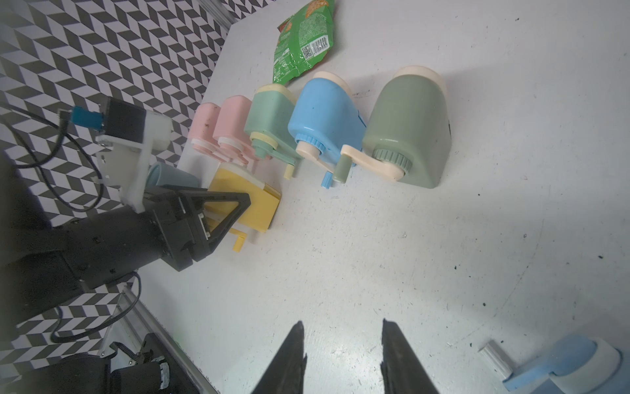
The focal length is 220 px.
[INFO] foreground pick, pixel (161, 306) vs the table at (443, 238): The table at (443, 238)
